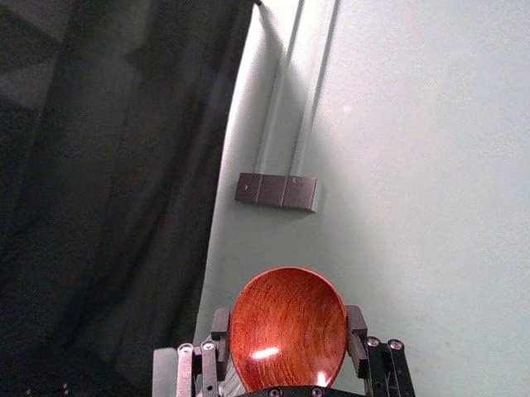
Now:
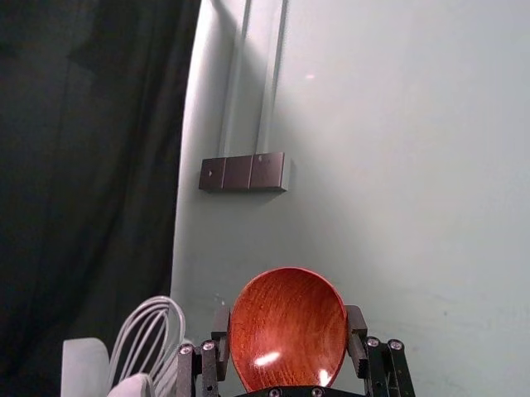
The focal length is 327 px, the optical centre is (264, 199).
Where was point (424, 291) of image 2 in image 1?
[430, 321]
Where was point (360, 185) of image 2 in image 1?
[383, 217]
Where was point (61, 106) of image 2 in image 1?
[124, 120]
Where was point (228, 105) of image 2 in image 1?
[268, 124]
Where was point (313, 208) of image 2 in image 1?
[338, 231]
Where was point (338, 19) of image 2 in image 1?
[379, 57]
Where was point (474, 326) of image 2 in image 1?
[472, 358]
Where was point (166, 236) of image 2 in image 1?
[203, 239]
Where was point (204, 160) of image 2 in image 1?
[241, 174]
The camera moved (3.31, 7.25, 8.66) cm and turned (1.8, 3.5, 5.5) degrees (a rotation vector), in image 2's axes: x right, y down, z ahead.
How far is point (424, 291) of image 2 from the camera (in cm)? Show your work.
In image 1: (430, 321)
Lens distortion: small
Without the rotation = (430, 321) rotated by (-1.8, -3.5, -5.5) degrees = (418, 314)
Parallax in y = 314 − 291 = 23 px
Pixels from centre = 314 − 199 = 115 px
Depth = (focal length × move down − pixels from centre × move ahead) ÷ parallax = (327 × 7.25 − 115 × 8.66) ÷ 23 = (2370.75 − 995.9) ÷ 23 = 1374.85 ÷ 23 = 59.8 cm
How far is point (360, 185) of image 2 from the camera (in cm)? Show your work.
In image 1: (383, 217)
Lens distortion: small
Without the rotation = (383, 217) rotated by (-1.8, -3.5, -5.5) degrees = (363, 217)
Parallax in y = 217 − 185 = 32 px
Pixels from centre = 217 − 199 = 18 px
Depth = (focal length × move down − pixels from centre × move ahead) ÷ parallax = (327 × 7.25 − 18 × 8.66) ÷ 32 = (2370.75 − 155.88) ÷ 32 = 2214.87 ÷ 32 = 69.2 cm
